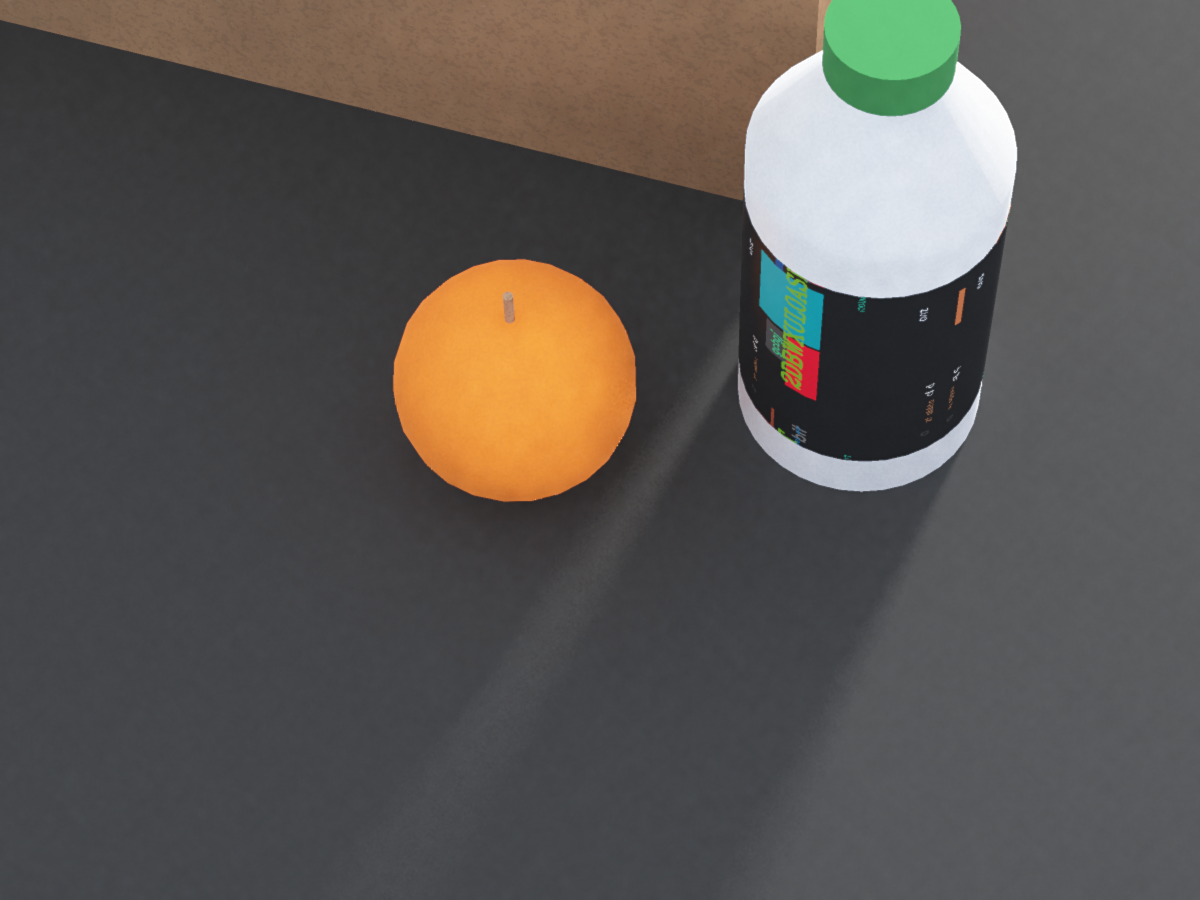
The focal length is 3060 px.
The distance from the camera to the bottle at <872, 248> is 69.3cm.
Of point <259, 23> and point <848, 9>, the more remote from the camera is point <259, 23>.
Seen from the camera, point <972, 371> lies at a depth of 75.9cm.
